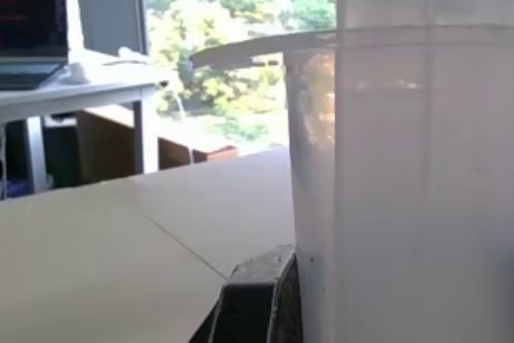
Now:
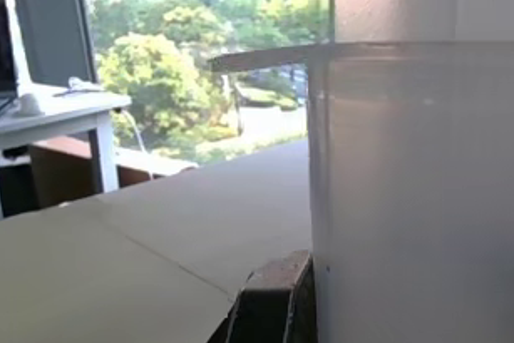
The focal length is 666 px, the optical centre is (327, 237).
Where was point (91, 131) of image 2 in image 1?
[135, 102]
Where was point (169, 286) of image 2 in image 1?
[187, 280]
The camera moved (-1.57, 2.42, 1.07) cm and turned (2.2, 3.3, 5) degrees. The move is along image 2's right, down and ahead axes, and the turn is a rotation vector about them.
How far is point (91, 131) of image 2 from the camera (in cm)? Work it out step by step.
Same point in image 1: (135, 102)
Lens distortion: small
Without the rotation = (135, 102) rotated by (-2.2, -3.3, -5) degrees = (84, 145)
Shift in y = 145 - 131 = 14 px
Pixels from centre = 145 - 237 = -92 px
Depth = (focal length * move down - pixels from centre * move ahead) / shift = (666 * 2.42 - (-92) * 1.07) / 14 = (1611.72 - (-98.44)) / 14 = 1710.16 / 14 = 122.2 cm
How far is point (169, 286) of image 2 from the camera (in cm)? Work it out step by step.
Same point in image 1: (187, 280)
Lens distortion: small
Without the rotation = (187, 280) rotated by (-2.2, -3.3, -5) degrees = (151, 320)
Shift in y = 320 - 286 = 34 px
Pixels from centre = 320 - 237 = 83 px
Depth = (focal length * move down - pixels from centre * move ahead) / shift = (666 * 2.42 - 83 * 1.07) / 34 = (1611.72 - 88.81) / 34 = 1522.91 / 34 = 44.8 cm
